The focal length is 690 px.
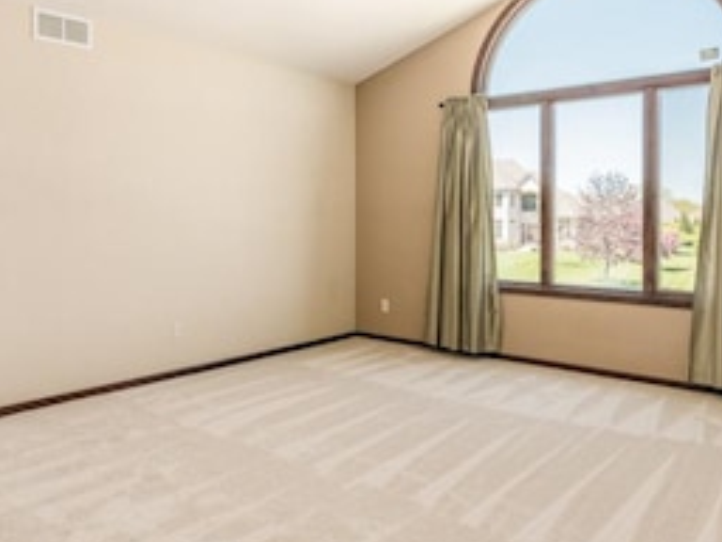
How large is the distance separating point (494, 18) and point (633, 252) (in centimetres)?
220

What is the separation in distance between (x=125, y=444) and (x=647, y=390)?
3.59 metres

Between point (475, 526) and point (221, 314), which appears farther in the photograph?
point (221, 314)

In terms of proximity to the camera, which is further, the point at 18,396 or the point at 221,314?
the point at 221,314

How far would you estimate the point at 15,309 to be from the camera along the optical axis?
4.03 metres

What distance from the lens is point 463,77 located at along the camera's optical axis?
6.13 m

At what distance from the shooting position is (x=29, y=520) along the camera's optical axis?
268 centimetres

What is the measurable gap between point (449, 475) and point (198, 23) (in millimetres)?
3430

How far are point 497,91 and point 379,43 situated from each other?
109cm

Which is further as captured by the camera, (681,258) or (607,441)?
(681,258)

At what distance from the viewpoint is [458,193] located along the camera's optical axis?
6111 millimetres

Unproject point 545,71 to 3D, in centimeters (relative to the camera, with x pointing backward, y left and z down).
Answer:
(-578, -143, -164)

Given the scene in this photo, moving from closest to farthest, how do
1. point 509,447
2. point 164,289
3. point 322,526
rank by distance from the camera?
1. point 322,526
2. point 509,447
3. point 164,289

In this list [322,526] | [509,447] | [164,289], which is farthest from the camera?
[164,289]

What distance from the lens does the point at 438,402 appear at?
4725mm

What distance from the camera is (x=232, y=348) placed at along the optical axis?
5.62 m

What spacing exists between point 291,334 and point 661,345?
114 inches

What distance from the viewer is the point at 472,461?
12.0ft

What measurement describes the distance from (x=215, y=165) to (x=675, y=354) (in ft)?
11.9

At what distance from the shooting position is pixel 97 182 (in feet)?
14.6

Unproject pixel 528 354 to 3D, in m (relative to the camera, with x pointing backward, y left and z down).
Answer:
(-5.99, -1.29, 0.64)

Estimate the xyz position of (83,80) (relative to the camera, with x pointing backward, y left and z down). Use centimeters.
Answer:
(-431, 187, -127)

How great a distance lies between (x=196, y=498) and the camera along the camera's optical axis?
3.00 metres
